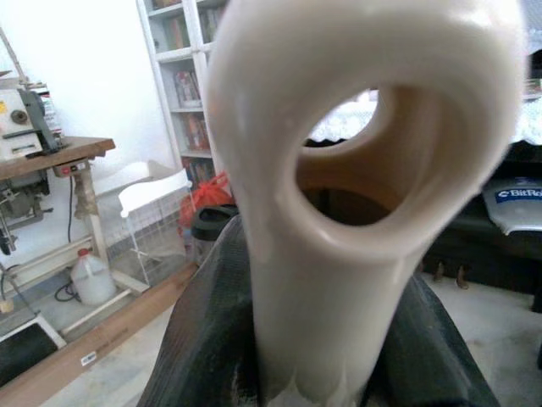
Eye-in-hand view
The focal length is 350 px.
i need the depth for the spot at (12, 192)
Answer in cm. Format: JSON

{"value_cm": 105.7}

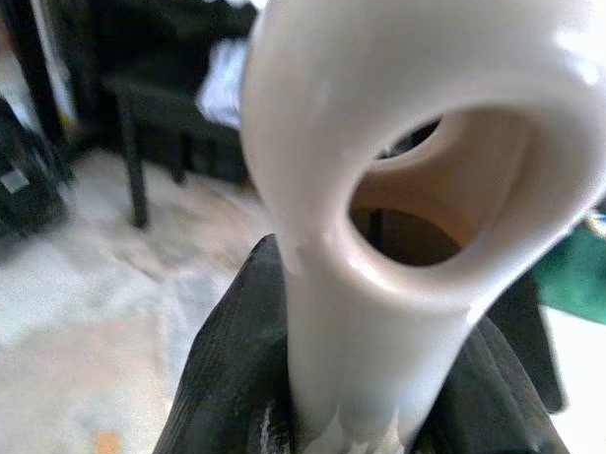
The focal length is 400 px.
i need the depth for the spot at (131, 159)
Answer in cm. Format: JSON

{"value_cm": 97.2}

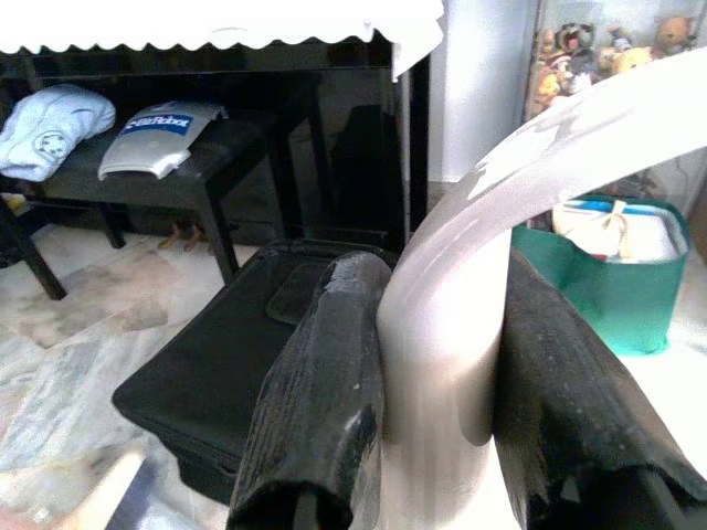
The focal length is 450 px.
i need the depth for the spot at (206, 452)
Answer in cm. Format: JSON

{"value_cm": 62.0}

